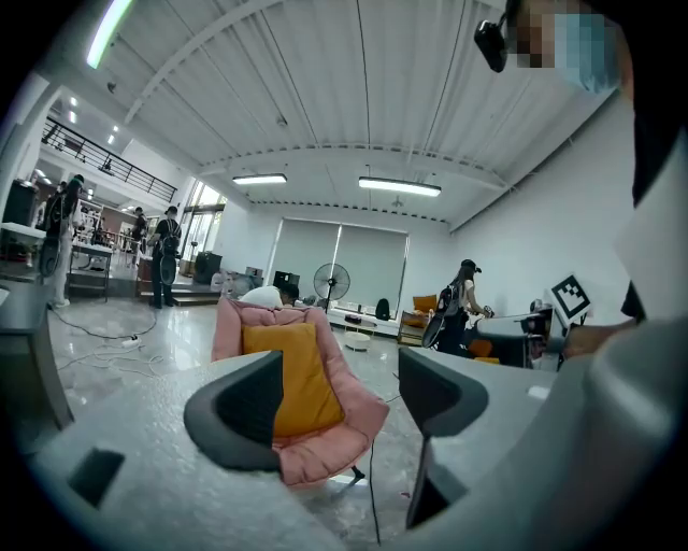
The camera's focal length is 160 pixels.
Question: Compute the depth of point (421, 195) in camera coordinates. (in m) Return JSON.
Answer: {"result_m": 2.75}

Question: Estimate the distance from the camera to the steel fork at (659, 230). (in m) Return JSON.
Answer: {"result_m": null}

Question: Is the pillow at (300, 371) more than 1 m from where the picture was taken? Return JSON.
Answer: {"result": false}

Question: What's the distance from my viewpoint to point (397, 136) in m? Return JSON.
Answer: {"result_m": 1.62}

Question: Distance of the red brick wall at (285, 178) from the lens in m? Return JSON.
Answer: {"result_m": null}

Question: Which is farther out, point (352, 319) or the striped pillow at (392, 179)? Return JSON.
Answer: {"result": null}

